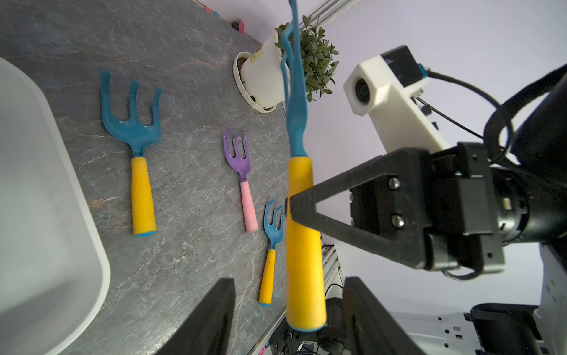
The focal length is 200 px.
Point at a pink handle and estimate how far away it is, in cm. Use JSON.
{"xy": [251, 222], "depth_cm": 41.2}
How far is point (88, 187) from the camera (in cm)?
24.0
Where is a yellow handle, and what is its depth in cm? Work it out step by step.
Position in the image: (142, 202)
Opposite edges: (139, 157), (145, 236)
Size in pixels = sqrt((145 - 139)^2 + (236 - 157)^2) = 79 px
Physical size ≈ 10.2 cm
Depth = focal length * physical size / size in pixels = 200 * 10.2 / 79 = 25.8 cm
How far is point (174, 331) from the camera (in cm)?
27.3
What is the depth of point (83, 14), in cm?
28.0
